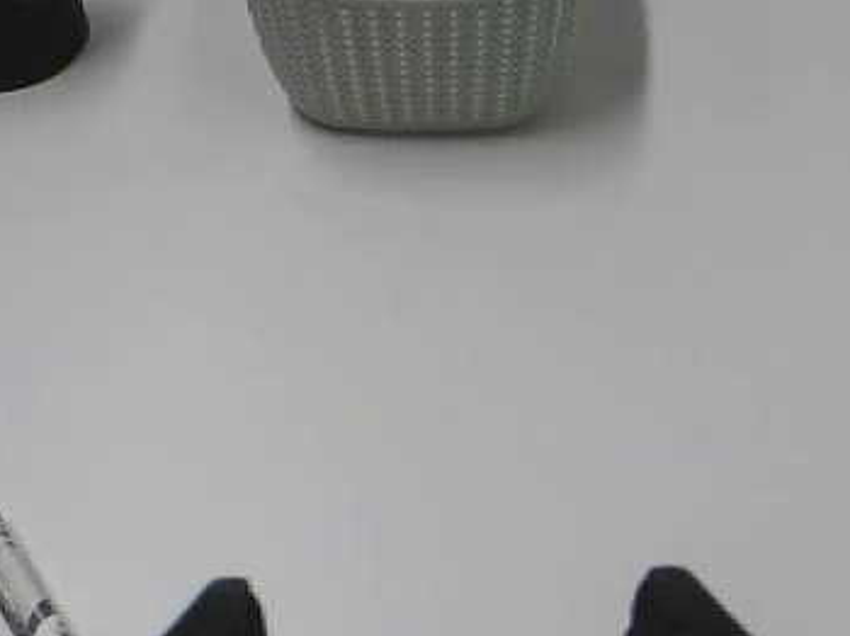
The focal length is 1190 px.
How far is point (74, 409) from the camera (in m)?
0.429
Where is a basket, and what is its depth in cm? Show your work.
Pixel: (370, 57)
Edges: (251, 7), (579, 7)
Apparent span = 579 − 251 = 328 px
Actual span ≈ 13.1 cm
Depth = focal length × actual span / apparent span = 1190 × 13.1 / 328 = 47.5 cm
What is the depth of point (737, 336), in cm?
44.6
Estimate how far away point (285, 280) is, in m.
0.466
